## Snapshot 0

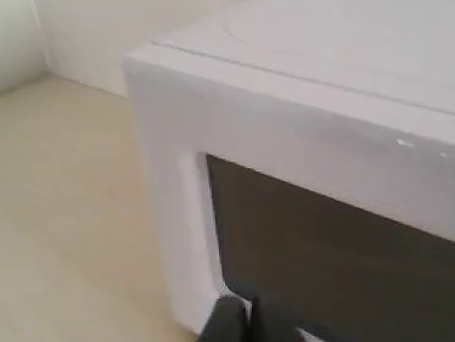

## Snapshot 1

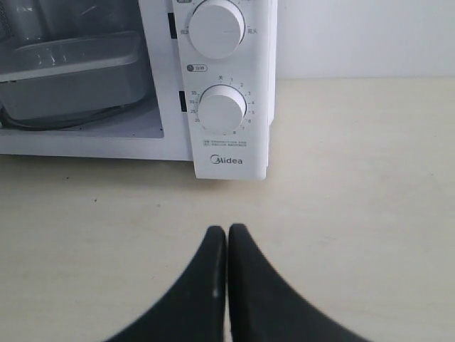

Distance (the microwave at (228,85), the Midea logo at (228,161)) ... 8.9cm
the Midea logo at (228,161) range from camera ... 38.1cm
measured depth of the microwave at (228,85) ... 32.6cm
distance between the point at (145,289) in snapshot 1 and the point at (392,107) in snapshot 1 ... 45.3cm
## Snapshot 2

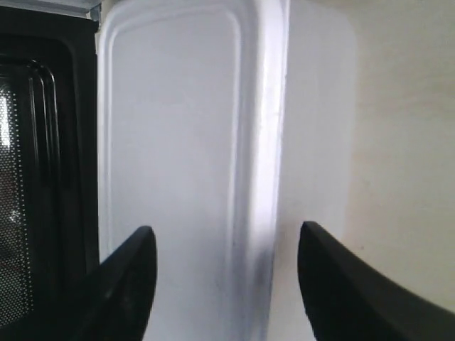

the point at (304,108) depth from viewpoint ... 17.4cm
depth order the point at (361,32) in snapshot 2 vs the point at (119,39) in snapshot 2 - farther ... the point at (119,39) in snapshot 2
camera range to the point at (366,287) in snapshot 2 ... 7.9cm
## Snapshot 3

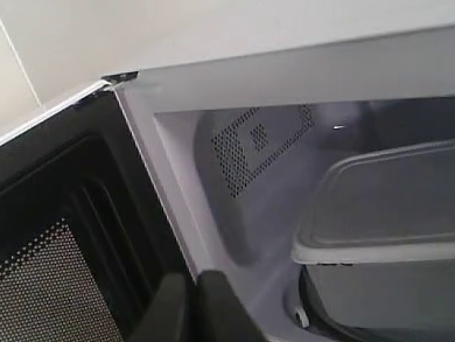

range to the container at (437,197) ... 36.3cm
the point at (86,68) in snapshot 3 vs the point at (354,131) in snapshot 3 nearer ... the point at (354,131) in snapshot 3
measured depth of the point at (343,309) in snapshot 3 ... 36.7cm
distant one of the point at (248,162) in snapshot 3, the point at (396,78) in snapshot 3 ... the point at (248,162) in snapshot 3
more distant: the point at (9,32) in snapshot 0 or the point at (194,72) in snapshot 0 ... the point at (9,32) in snapshot 0
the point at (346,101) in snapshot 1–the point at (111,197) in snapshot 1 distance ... 39.9cm
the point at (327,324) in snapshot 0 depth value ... 38.4cm
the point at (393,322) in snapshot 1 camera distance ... 27.2cm
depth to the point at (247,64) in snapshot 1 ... 31.1cm
